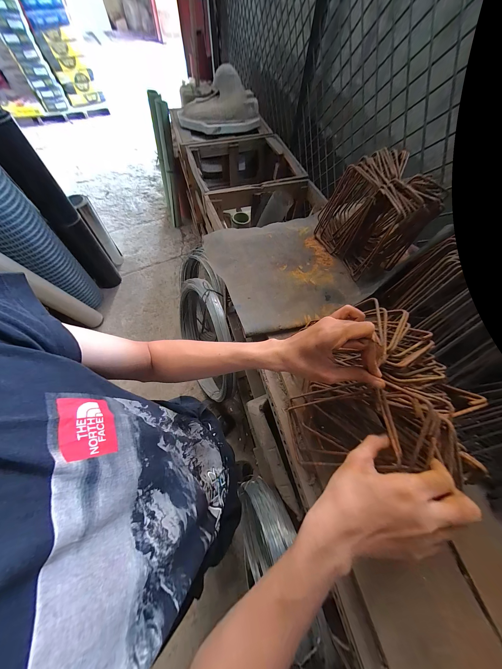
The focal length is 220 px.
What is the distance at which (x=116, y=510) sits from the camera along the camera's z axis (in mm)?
178

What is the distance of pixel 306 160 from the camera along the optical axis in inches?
53.93

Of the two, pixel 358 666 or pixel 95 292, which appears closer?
pixel 358 666

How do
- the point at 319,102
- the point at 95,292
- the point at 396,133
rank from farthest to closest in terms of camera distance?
1. the point at 95,292
2. the point at 319,102
3. the point at 396,133

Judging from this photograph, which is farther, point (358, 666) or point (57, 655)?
point (358, 666)

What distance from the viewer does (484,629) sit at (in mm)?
310

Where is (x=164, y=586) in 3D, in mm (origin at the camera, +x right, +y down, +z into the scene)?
(-83, 240, 205)

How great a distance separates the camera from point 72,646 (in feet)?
0.419

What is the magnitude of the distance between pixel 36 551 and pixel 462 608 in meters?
0.554

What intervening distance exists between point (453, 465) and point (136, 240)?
2506mm

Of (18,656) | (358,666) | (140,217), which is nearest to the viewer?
(18,656)

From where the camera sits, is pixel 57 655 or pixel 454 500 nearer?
pixel 57 655

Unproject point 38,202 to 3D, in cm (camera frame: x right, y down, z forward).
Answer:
(-120.2, -74.9, 121.8)

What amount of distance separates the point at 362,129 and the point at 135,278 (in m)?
1.824

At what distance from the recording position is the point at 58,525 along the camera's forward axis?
0.137 metres

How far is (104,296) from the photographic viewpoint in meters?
1.752

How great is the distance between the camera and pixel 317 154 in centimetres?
129.5

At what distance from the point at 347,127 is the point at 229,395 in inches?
56.42

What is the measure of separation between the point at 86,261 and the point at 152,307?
54.2 cm

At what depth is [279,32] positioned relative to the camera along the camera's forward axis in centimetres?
123.2

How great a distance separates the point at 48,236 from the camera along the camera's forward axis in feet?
3.927

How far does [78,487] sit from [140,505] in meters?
0.076

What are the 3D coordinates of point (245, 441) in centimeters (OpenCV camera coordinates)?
(-3.4, 64.1, 128.7)
